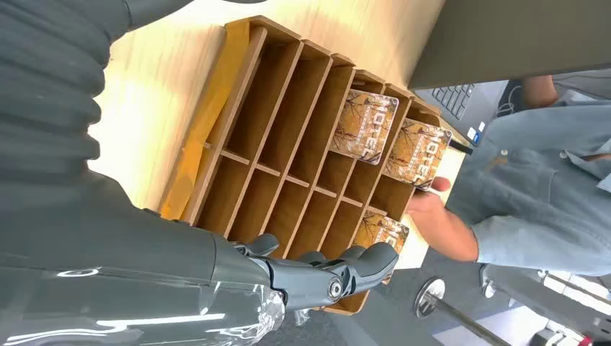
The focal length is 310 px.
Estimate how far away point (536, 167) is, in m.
0.607
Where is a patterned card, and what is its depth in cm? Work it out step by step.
Pixel: (369, 108)
Edge pixels: (354, 156), (374, 94)
Span in the image = √((374 - 354)² + (156 - 94)²) = 65 px
Physical span ≈ 5.1 cm
Depth = focal length · physical span / span in the image = 310 · 5.1 / 65 = 24.3 cm
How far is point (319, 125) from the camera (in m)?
0.248
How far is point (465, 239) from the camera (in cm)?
55.4
